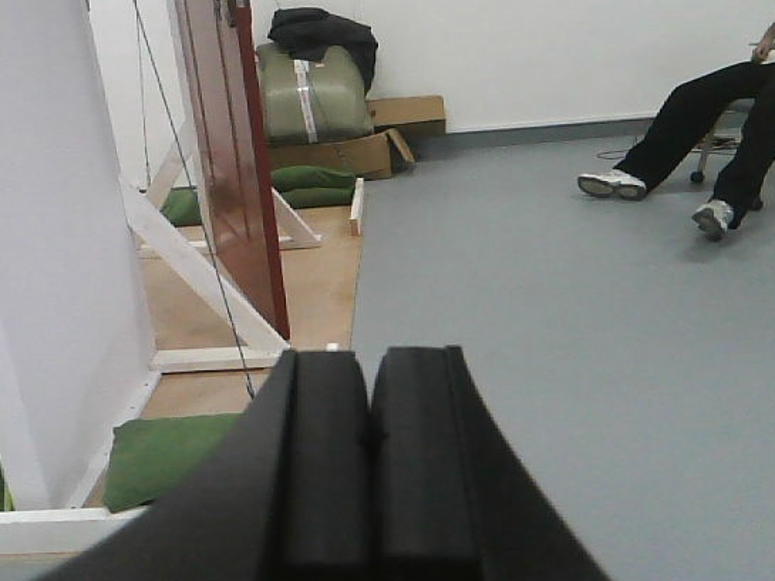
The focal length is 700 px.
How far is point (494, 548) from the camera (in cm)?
7.4
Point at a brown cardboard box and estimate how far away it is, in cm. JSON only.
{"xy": [410, 118], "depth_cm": 391.0}
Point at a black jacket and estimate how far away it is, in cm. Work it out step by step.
Position in the image: (319, 34)
Opposite edges: (274, 17), (374, 61)
Span in the image = sqrt((374 - 274)^2 + (61 - 17)^2) = 109 px
True span ≈ 59.5 cm
Distance = focal length * true span / span in the image = 700 * 59.5 / 109 = 382.1 cm
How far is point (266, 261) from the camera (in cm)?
214.6
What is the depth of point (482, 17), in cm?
400.9
